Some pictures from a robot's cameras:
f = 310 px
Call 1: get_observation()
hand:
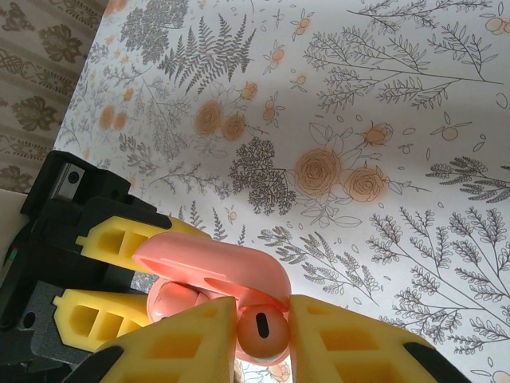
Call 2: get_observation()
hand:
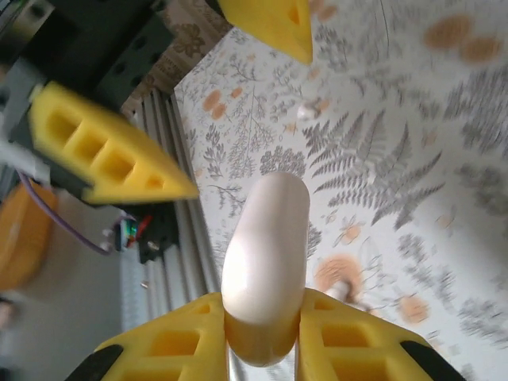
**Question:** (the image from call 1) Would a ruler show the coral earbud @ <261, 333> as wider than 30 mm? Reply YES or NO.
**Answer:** NO.

